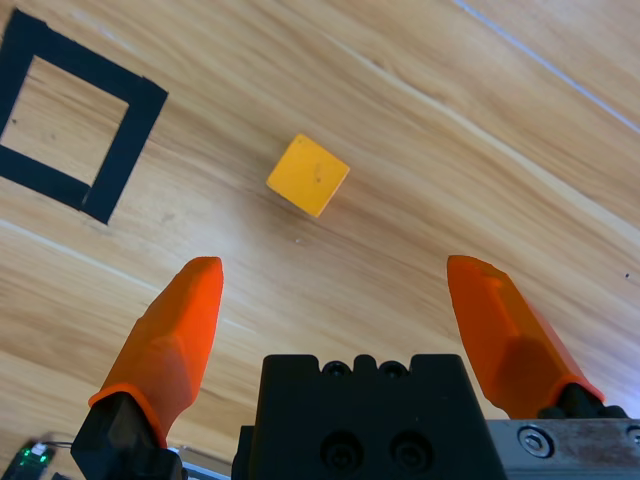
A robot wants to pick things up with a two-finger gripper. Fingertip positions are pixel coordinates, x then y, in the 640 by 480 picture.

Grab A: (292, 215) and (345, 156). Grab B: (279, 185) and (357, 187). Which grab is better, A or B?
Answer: A

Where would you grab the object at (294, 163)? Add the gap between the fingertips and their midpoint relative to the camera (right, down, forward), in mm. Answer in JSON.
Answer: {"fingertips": [[266, 149], [339, 199]], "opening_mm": 62, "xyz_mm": [-11, -52, 279]}

